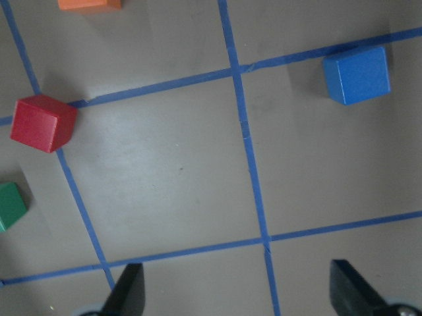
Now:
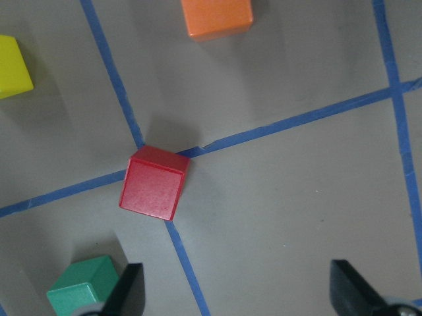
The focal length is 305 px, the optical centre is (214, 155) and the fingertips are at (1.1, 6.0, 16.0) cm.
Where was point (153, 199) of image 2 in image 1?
[38, 136]
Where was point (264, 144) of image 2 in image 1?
[136, 103]
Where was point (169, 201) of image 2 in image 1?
[49, 138]
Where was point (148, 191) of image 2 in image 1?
[32, 128]
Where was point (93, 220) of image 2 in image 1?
[2, 152]
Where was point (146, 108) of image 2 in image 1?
[41, 63]
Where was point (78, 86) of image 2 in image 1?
out of view
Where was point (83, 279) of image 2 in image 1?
out of view
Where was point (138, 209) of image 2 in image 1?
[27, 142]
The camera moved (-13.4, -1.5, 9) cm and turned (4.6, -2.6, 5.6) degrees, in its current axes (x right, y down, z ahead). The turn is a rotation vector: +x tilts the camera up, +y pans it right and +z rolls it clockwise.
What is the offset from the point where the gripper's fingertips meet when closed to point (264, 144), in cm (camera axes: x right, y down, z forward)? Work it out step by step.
Same point in image 1: (136, 103)
Lens distortion: small
Corrected for the turn = (136, 103) rotated by (-4.6, 2.6, -5.6) degrees = (148, 135)
Shift in x = 148 - 264 = -116 px
Pixels from centre = 148 - 214 = -66 px
Depth = (focal length × move right - pixels from centre × move ahead) / shift = (305 × (-13.4) - (-66) × 9) / (-116) = (-4087 - (-594)) / (-116) = -3493 / (-116) = 30.1 cm
Right of the camera = (x - centre x) × depth / focal length = (264 - 214) × 30.1 / 305 = 4.9 cm
Down from the camera = (y - centre y) × depth / focal length = (144 - 155) × 30.1 / 305 = -1.1 cm
From the fingertips = (right, down, depth) - fingertips = (4.9, -1.1, 30.1) - (1.1, 6.0, 16.0) = (3.8, -7.1, 14.1) cm
Between the fingers? no
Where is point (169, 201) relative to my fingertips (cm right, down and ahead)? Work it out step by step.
Same point in image 1: (49, 138)
Lens distortion: small
Corrected for the turn = (49, 138) rotated by (-4.6, 2.6, -5.6) degrees = (67, 178)
Shift in x = 67 - 169 = -102 px
Pixels from centre = 67 - 214 = -147 px
Depth = (focal length × move right - pixels from centre × move ahead) / shift = (305 × (-13.4) - (-147) × 9) / (-102) = (-4087 - (-1323)) / (-102) = -2764 / (-102) = 27.1 cm
Right of the camera = (x - centre x) × depth / focal length = (169 - 214) × 27.1 / 305 = -4.0 cm
Down from the camera = (y - centre y) × depth / focal length = (201 - 155) × 27.1 / 305 = 4.1 cm
From the fingertips = (right, down, depth) - fingertips = (-4.0, 4.1, 27.1) - (1.1, 6.0, 16.0) = (-5.1, -1.9, 11.1) cm
Between the fingers? no
